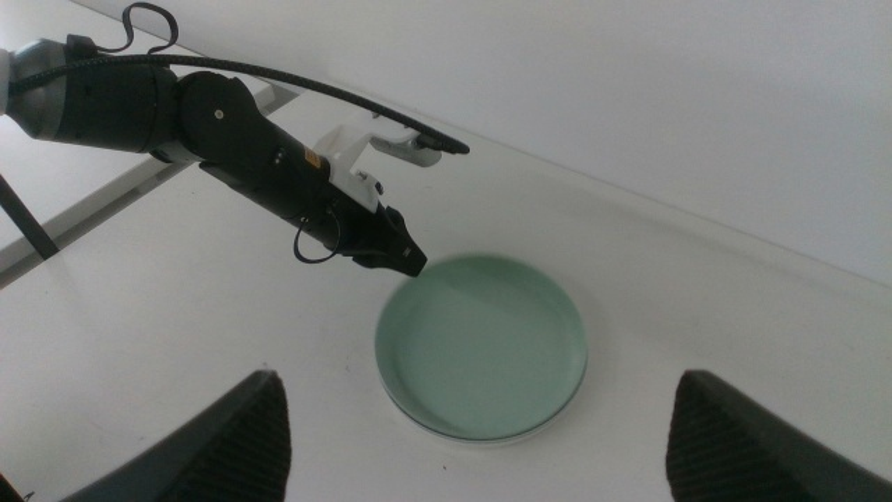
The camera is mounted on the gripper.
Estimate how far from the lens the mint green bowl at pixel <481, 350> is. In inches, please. I'd estimate 22.5 inches.
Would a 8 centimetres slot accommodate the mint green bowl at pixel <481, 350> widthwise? No
